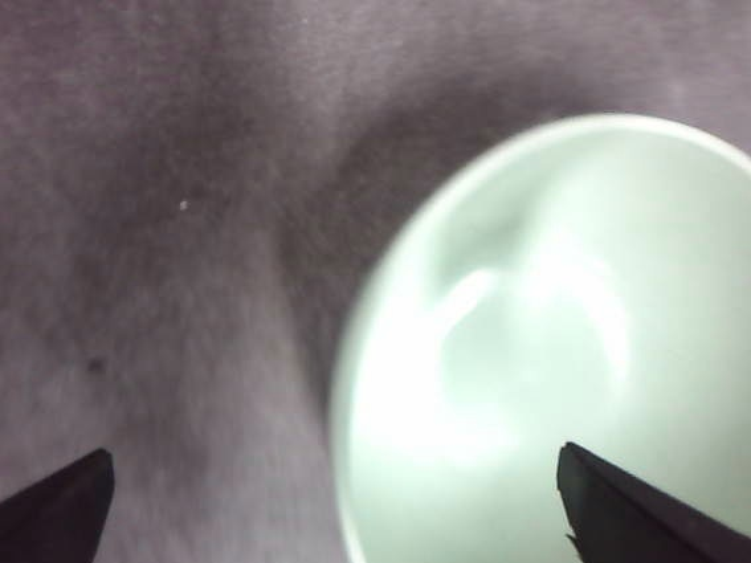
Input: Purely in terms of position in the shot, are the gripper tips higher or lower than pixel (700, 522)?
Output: Higher
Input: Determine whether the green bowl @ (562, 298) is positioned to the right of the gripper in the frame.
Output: Yep
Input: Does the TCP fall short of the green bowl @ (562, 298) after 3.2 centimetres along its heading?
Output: Yep
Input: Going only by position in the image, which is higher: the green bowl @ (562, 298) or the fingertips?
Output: The green bowl @ (562, 298)
